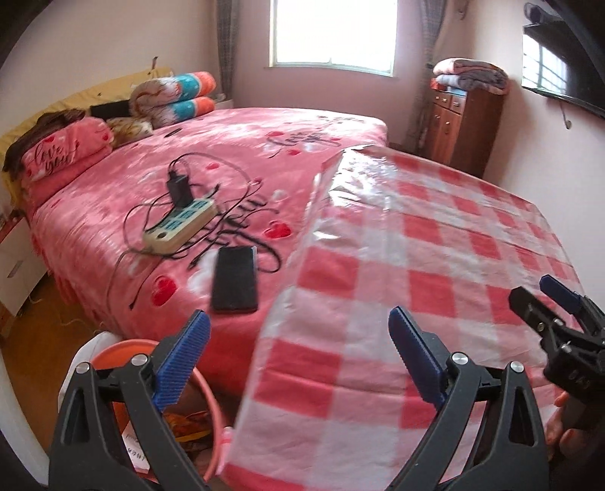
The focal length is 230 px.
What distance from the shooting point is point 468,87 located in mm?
889

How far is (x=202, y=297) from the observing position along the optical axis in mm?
309

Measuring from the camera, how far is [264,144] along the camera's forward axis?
825 mm

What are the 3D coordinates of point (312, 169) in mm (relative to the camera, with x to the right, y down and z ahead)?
(39, -221, 638)

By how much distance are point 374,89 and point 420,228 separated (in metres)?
2.504

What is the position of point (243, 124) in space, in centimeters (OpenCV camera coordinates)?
(-30.0, -66.1, 111.0)

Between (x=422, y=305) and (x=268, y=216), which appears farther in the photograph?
(x=268, y=216)

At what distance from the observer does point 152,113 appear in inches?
50.86

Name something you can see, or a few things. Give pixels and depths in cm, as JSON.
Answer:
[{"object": "round orange plastic trash bin", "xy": [211, 400], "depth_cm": 18.7}, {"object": "flat black phone", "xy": [234, 280], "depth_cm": 33.5}, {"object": "pink fleece bedspread", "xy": [227, 159], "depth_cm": 72.8}, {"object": "power strip", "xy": [180, 226], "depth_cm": 40.6}]

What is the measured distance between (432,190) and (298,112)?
1.414m

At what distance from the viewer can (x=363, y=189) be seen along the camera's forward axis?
1.158ft

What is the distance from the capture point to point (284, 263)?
0.376 m

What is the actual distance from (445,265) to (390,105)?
255.6cm

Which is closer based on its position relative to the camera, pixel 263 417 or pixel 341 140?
pixel 263 417

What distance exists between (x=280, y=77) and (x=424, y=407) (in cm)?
296.8

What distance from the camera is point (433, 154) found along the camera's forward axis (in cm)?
169.1

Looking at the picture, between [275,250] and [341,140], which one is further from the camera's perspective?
[341,140]

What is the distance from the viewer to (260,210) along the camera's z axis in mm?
491
